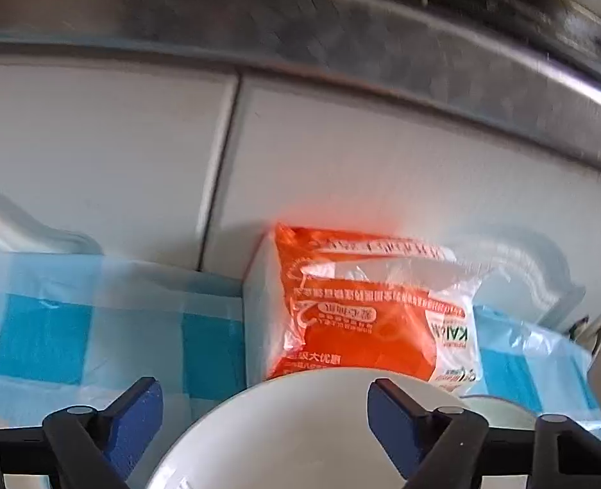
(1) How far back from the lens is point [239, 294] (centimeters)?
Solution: 32.6 centimeters
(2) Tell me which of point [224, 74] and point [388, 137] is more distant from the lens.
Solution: point [388, 137]
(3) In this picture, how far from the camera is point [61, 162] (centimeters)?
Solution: 20.1 centimeters
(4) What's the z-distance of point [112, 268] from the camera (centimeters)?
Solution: 29.2 centimeters
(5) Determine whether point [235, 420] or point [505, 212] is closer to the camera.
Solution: point [235, 420]
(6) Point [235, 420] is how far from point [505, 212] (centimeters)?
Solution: 22.7 centimeters
